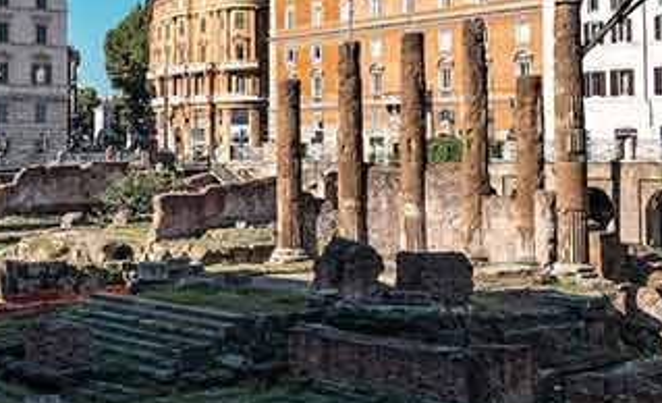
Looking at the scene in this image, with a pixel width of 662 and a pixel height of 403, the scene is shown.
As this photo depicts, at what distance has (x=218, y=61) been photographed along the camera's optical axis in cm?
7097

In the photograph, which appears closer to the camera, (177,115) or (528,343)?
(528,343)

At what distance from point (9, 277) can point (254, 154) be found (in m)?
31.3

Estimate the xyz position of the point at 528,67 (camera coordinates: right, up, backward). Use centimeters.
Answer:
(890, 611, -5487)

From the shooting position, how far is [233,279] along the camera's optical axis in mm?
26117

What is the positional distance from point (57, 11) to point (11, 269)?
32.9 meters

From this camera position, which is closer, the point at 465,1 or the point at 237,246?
the point at 237,246

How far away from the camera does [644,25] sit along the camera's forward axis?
51.9 meters

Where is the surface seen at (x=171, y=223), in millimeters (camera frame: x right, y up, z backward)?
(-4933, -679, -36605)

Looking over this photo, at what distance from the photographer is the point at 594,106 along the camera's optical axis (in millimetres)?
53985

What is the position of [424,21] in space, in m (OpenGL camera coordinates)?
(4.61, 8.91, -59.20)

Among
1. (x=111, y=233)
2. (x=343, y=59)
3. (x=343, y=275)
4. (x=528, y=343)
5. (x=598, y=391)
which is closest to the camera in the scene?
(x=598, y=391)

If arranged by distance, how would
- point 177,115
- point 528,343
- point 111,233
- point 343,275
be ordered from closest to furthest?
1. point 528,343
2. point 343,275
3. point 111,233
4. point 177,115

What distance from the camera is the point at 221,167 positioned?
54.7 metres

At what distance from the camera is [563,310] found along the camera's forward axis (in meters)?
22.4

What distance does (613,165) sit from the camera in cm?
4074

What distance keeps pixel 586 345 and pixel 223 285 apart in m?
8.33

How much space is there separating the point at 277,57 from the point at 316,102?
4558 mm

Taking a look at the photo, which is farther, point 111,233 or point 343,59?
point 111,233

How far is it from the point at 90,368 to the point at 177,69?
58056 mm

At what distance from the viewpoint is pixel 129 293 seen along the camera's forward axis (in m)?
24.3

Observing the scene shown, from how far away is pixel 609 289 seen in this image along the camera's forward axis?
26.7 m

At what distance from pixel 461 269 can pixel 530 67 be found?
3370cm
